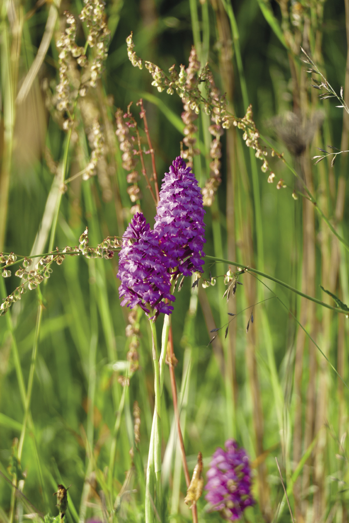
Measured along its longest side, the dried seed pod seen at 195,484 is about 3.4cm.
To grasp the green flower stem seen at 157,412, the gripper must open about 0.4cm.
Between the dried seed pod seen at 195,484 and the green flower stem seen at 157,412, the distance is 6.1cm.
